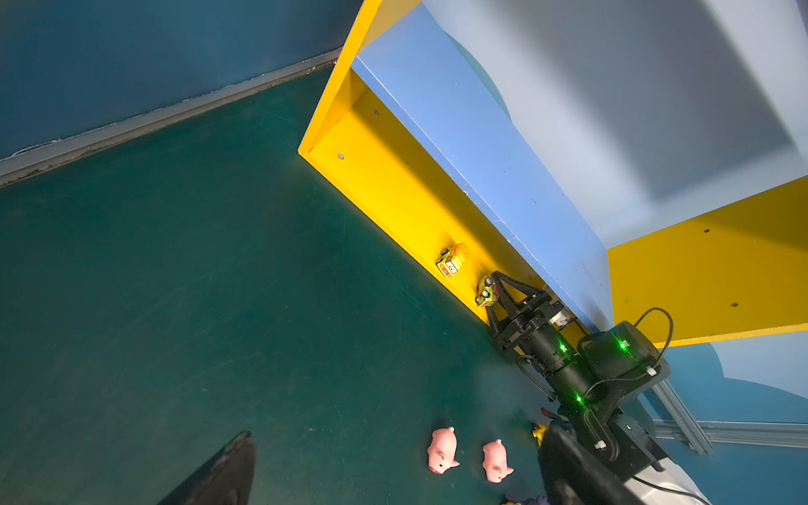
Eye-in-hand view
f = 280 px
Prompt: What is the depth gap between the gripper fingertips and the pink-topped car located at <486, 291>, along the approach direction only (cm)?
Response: 30.9 cm

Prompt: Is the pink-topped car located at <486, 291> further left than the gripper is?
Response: no

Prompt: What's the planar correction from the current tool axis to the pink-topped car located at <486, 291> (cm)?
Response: 13.3 cm to the right; 12.9 cm down

